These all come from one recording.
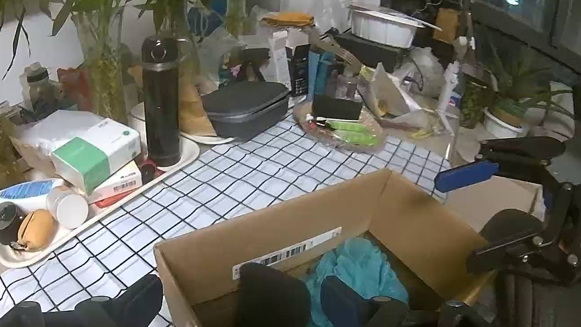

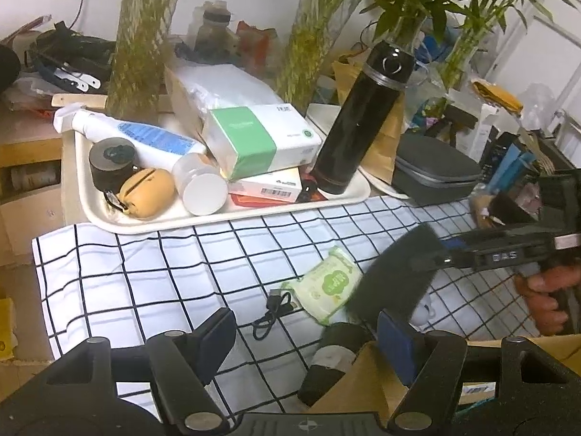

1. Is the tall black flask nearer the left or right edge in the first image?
left
